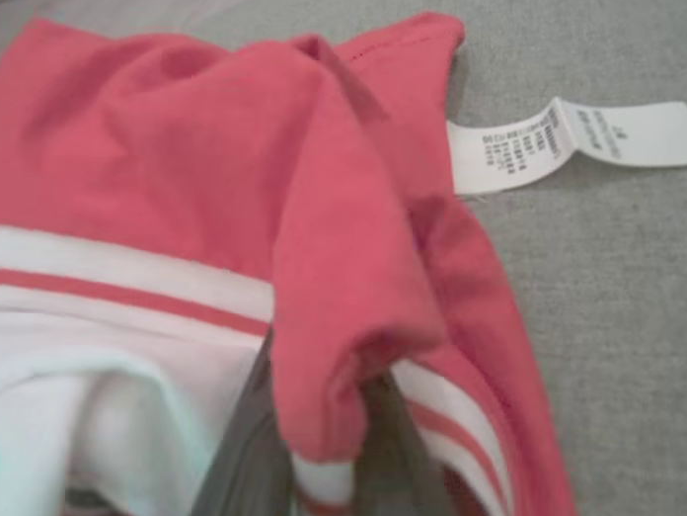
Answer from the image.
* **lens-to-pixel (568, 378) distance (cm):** 10.5
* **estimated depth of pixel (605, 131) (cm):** 15.0
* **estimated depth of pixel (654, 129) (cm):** 14.6
